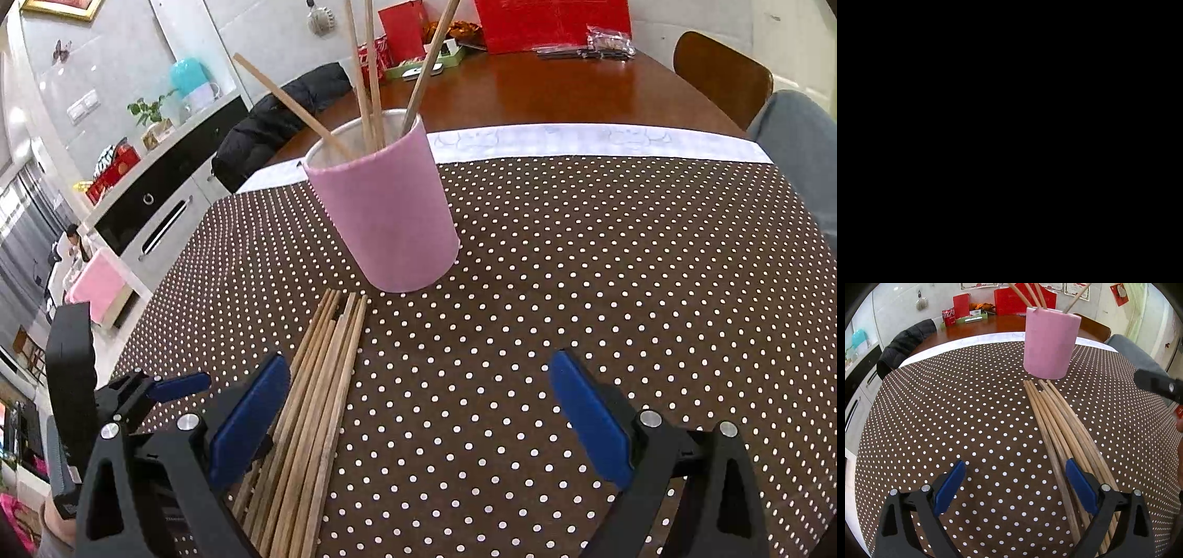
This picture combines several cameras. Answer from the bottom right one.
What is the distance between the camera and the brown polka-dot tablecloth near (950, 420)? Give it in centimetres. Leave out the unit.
14.7

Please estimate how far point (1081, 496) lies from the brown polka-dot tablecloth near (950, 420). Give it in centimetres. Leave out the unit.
15.7

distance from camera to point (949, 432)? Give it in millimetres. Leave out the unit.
138

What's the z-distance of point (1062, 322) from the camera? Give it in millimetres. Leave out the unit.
116

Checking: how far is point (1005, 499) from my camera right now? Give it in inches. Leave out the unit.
4.1

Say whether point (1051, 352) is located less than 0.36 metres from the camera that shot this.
Yes

